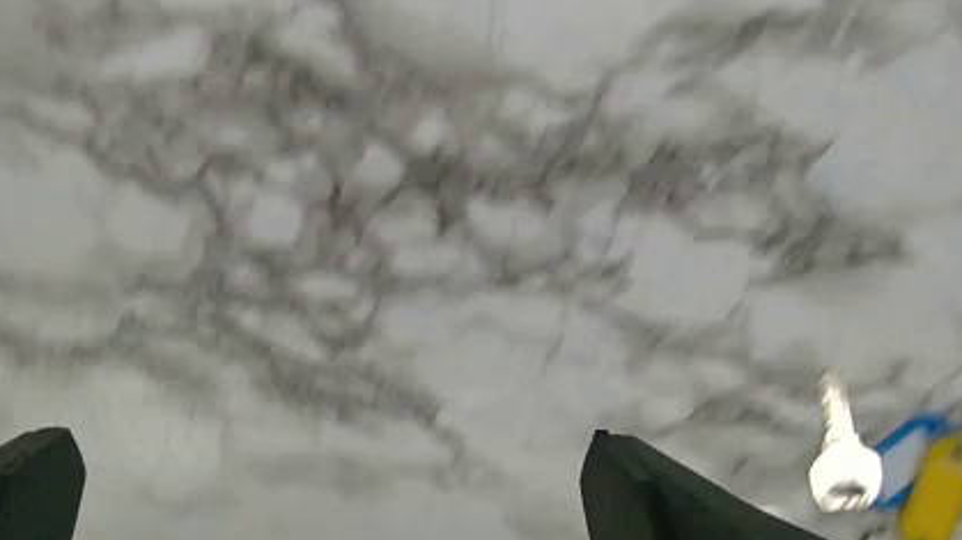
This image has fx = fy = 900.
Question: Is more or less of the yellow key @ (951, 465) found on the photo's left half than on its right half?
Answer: less

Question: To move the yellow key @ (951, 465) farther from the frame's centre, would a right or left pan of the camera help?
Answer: left

